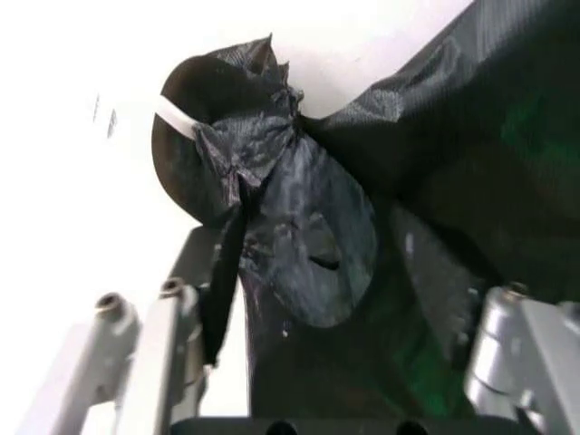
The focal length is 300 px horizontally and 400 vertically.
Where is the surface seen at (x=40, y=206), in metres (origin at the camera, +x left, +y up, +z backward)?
(0.182, 0.007, -0.216)

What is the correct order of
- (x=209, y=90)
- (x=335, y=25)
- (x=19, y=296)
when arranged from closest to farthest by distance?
(x=209, y=90)
(x=335, y=25)
(x=19, y=296)

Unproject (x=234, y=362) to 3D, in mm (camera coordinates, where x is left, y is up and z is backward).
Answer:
(36, -74, -204)

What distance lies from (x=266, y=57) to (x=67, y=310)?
0.24 m

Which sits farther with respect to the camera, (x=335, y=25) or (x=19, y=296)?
(x=19, y=296)

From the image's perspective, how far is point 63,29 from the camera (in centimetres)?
17.0

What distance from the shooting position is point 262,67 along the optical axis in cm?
9.7

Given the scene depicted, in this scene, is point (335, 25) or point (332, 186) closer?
point (332, 186)

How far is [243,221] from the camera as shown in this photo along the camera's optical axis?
0.331 ft

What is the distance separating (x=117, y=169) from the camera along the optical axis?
18.8 cm

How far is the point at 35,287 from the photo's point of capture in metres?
0.24

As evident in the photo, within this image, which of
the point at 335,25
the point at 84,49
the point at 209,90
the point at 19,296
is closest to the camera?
the point at 209,90

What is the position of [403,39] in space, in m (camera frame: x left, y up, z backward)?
(-0.049, 0.057, -0.124)

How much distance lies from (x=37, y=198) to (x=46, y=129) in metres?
0.04

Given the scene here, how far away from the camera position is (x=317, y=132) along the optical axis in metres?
0.10

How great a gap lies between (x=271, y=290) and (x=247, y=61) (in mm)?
60

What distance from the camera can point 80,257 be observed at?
0.718 ft

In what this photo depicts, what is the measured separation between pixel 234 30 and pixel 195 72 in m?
0.05

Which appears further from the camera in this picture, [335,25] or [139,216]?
[139,216]

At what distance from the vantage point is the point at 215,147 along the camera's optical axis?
102 millimetres

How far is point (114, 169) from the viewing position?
18.8 centimetres

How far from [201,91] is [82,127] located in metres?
0.13

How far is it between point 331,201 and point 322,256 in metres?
0.01
